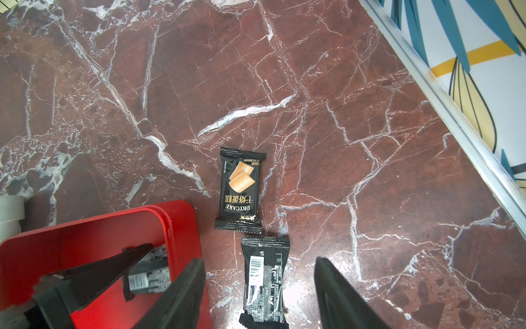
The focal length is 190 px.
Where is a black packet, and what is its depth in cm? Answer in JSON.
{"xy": [238, 203], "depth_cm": 20.8}
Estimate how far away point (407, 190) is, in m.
0.204
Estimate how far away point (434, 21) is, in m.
0.226
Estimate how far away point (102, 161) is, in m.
0.246
